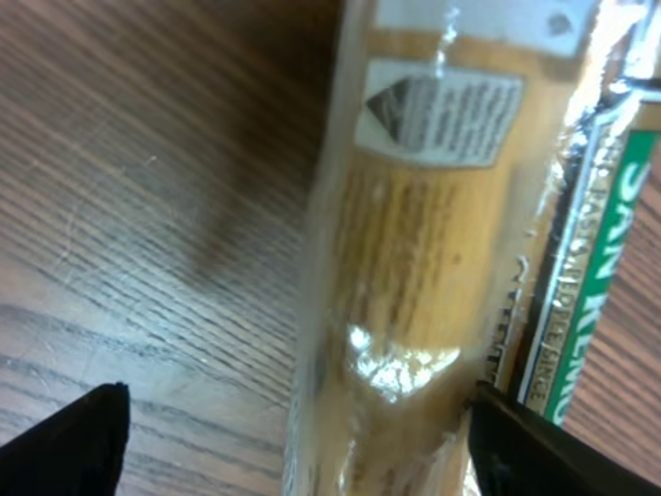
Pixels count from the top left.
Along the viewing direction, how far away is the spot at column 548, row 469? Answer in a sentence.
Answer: The depth at the spot at column 548, row 469 is 6.9 cm.
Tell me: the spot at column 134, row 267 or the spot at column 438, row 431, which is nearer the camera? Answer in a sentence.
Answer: The spot at column 134, row 267 and the spot at column 438, row 431 differ in depth, and the closer of them is the spot at column 438, row 431.
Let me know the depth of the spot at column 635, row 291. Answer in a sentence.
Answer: Seen from the camera, the spot at column 635, row 291 lies at a depth of 13.9 cm.
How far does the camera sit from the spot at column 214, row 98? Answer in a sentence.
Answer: The distance between the camera and the spot at column 214, row 98 comes out to 10.7 cm.
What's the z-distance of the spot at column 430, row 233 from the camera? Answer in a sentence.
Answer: The depth at the spot at column 430, row 233 is 8.2 cm.
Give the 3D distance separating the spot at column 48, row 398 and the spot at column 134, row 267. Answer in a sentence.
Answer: Measured in 3D, the distance from the spot at column 48, row 398 to the spot at column 134, row 267 is 5.4 cm.
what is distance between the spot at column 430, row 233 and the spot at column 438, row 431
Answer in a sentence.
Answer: Between the spot at column 430, row 233 and the spot at column 438, row 431, the distance is 4.3 cm.
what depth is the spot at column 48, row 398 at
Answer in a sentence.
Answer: The camera sees the spot at column 48, row 398 at a depth of 13.1 cm.
